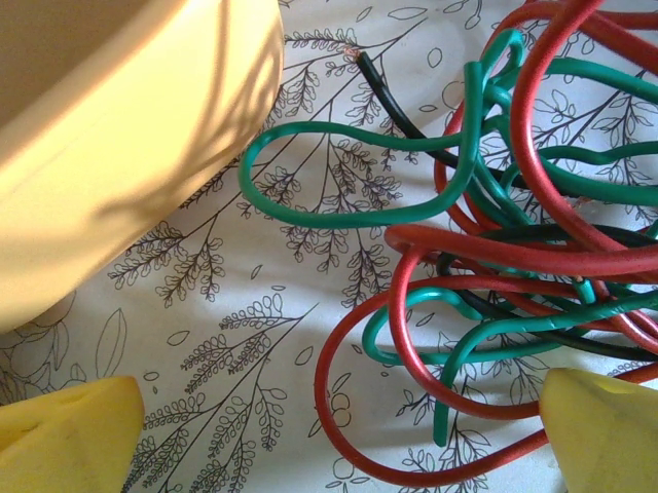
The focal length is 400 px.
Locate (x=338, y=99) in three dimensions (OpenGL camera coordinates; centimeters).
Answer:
(0.2, 4.4, -12.0)

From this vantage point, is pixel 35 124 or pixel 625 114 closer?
pixel 35 124

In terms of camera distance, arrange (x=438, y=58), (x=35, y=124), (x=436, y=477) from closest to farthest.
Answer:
(x=35, y=124), (x=436, y=477), (x=438, y=58)

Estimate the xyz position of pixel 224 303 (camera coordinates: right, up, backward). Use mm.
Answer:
(-31, -16, -114)

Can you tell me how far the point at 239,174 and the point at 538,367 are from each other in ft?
0.309

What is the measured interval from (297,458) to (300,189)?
7.4cm

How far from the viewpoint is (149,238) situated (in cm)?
11.9

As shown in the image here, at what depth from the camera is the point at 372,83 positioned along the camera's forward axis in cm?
11.8

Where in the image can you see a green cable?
(339, 217)

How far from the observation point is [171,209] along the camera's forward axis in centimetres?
11.5

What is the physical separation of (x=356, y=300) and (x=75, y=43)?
4.70 inches

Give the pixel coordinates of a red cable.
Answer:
(519,134)

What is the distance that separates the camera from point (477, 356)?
0.102 meters

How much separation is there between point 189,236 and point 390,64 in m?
0.079

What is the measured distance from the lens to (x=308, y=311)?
111 mm

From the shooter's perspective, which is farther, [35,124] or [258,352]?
[258,352]

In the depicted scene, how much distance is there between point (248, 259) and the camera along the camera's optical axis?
11.5 cm

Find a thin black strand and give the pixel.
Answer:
(397, 108)

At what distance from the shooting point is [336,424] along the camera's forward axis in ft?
0.348

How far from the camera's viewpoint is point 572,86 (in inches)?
4.44
